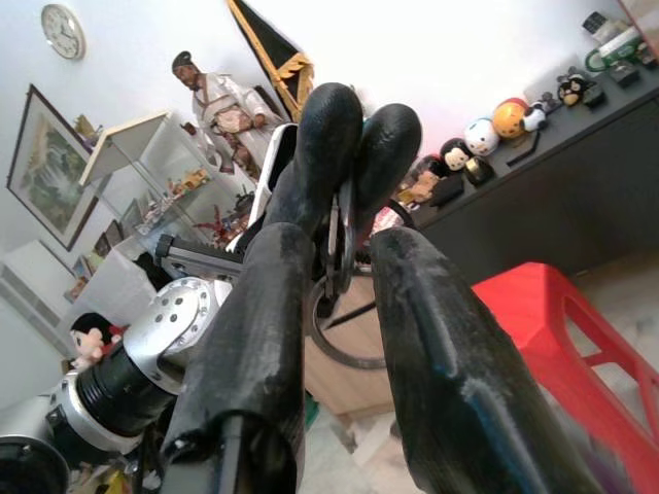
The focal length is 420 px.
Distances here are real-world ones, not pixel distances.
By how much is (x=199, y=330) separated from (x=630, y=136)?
3.037 ft

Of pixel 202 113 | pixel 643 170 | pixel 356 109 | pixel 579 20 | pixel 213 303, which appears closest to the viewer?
pixel 356 109

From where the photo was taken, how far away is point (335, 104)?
0.368 feet

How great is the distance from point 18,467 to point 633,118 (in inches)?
40.66

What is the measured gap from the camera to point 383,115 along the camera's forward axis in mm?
122

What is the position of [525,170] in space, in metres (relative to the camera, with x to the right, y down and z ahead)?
(0.435, -0.166, 0.933)

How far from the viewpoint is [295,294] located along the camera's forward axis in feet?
0.239

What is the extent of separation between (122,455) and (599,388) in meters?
0.717

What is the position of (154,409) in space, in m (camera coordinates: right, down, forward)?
(-0.117, 0.109, 0.271)

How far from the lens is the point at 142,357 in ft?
0.836

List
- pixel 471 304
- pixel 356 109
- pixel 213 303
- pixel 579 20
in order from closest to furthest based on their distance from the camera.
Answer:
pixel 471 304 → pixel 356 109 → pixel 213 303 → pixel 579 20

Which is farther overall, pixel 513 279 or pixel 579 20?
pixel 579 20

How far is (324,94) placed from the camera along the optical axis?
11.2 centimetres

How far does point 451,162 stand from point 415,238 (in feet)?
3.906

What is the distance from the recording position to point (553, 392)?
2.253 ft

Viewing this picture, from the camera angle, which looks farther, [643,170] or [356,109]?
[643,170]

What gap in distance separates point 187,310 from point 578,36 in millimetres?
1199

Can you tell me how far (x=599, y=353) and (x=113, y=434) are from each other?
93.3 cm

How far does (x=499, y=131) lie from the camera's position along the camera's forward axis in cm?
113.2

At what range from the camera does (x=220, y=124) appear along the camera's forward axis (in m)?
1.392

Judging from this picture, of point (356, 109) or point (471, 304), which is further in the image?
point (356, 109)

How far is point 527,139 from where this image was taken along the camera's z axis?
40.24 inches

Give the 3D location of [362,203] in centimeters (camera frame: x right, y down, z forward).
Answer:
(1.0, -1.3, 13.4)
